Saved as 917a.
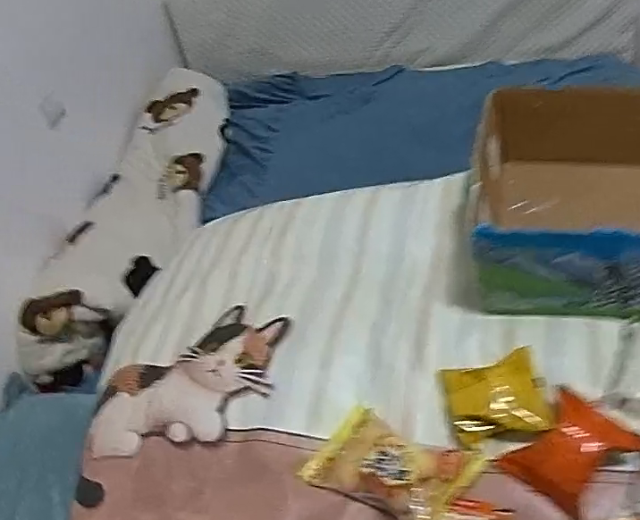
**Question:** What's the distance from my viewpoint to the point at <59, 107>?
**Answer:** 1.29 m

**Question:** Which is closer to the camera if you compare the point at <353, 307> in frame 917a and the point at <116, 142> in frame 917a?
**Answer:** the point at <353, 307> in frame 917a

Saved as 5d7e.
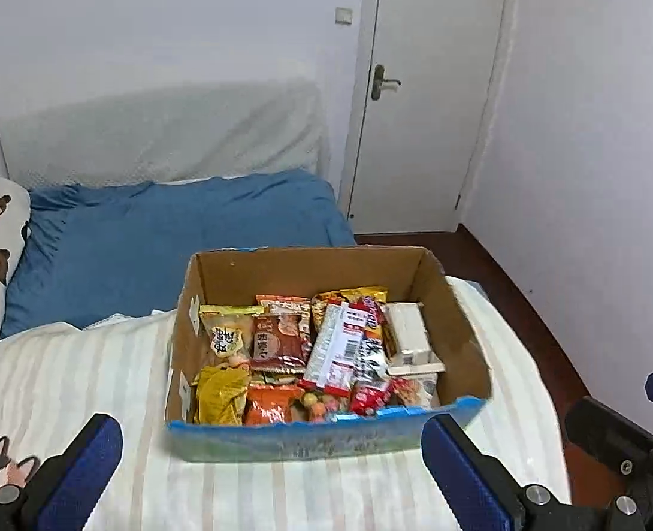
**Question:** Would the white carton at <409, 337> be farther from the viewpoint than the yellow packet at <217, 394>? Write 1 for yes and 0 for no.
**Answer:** 1

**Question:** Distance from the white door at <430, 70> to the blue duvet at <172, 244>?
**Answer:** 1.50 m

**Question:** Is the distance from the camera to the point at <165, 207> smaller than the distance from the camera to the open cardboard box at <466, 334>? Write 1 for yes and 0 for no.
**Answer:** 0

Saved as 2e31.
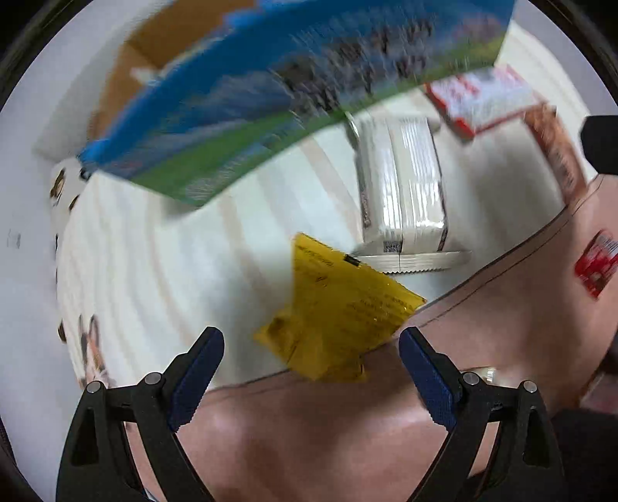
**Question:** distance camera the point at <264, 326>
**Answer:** 0.14 m

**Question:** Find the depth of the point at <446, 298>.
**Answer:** 0.12 m

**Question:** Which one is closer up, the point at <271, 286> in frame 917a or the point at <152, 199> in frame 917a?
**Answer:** the point at <271, 286> in frame 917a

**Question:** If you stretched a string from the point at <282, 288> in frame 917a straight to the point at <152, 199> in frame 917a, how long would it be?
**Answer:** 0.89 m

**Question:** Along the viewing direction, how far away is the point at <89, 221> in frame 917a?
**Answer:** 1.31 m

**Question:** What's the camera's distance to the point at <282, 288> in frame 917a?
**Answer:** 0.60 m

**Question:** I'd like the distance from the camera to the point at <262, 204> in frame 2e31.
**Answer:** 0.15 m

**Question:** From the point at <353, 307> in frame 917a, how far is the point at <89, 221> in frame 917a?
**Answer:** 1.00 m

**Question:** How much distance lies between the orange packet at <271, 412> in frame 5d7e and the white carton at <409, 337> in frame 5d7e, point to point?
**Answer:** 0.20 m

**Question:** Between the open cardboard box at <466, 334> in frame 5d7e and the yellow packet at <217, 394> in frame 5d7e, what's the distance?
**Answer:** 0.29 m

